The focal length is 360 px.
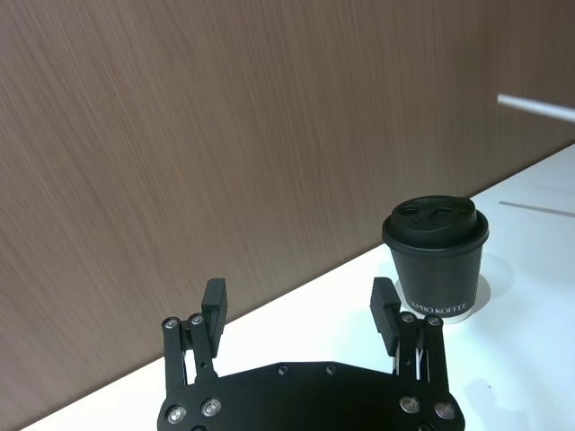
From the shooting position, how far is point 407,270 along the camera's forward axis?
12.55 inches

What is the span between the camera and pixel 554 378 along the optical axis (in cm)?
26.7

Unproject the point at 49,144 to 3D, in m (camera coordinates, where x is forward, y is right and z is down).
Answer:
(0.300, -0.203, -0.063)

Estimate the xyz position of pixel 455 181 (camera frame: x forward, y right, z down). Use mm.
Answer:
(520, 250, -52)

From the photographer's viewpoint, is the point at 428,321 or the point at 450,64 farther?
the point at 450,64

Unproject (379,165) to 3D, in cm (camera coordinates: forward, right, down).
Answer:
(45.4, 11.9, -6.6)

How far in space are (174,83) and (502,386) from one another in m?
0.377

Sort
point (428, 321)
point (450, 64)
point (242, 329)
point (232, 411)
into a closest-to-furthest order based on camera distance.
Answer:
point (232, 411), point (428, 321), point (242, 329), point (450, 64)

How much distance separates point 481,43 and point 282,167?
31.9 centimetres

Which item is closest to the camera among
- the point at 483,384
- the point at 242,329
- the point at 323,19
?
the point at 483,384

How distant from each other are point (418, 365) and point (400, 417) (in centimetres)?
4.2

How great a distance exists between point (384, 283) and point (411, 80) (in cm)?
34.5

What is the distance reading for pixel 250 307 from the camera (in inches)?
17.07

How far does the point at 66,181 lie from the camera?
0.314m

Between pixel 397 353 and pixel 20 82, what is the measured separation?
1.098 feet

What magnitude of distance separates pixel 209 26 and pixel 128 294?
0.908 ft

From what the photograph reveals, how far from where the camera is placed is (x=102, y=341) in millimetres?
370

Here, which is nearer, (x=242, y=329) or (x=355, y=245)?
(x=242, y=329)

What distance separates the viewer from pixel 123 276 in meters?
0.360

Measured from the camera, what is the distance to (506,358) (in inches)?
11.45

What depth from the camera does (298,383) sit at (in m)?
0.122

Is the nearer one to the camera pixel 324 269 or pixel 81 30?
pixel 81 30

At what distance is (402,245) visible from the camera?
30.6cm
